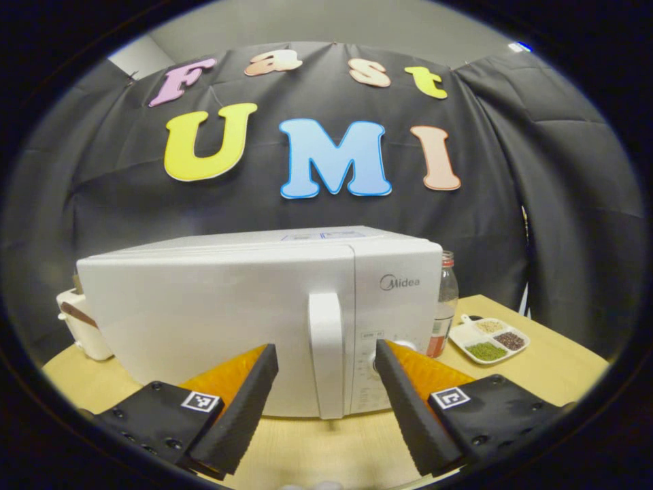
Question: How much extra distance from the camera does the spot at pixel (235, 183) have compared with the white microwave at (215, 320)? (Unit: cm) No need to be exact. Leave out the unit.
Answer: 45

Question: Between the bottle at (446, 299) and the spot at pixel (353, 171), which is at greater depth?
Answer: spot at pixel (353, 171)

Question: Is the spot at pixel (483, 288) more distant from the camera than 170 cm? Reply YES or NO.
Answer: NO

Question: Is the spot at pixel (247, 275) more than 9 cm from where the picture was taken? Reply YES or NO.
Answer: YES

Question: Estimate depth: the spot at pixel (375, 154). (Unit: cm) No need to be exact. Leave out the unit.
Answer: 68

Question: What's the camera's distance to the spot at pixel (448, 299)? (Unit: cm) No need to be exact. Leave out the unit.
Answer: 27

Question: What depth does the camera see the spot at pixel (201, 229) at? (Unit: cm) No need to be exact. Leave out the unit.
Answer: 58

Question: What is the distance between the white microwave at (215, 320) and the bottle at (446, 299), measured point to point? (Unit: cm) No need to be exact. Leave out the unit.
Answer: 29

